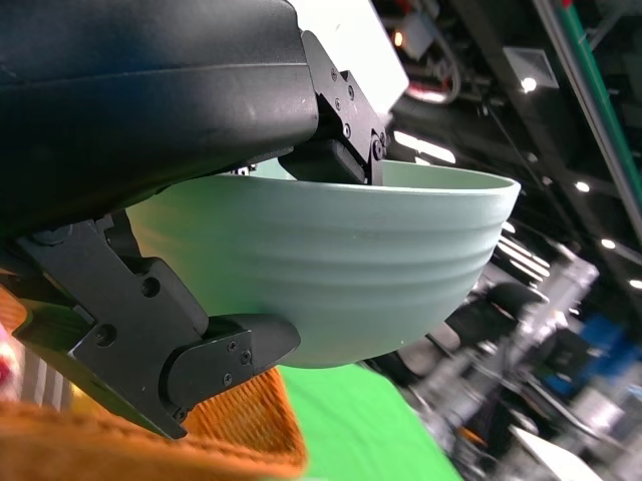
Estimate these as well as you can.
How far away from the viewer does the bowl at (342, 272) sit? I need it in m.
0.099 m
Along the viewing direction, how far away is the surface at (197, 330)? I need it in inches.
3.2 in
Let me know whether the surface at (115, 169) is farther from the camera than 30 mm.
Yes
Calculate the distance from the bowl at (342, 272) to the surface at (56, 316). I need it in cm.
6.0 cm
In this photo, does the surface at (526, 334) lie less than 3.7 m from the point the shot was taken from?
Yes
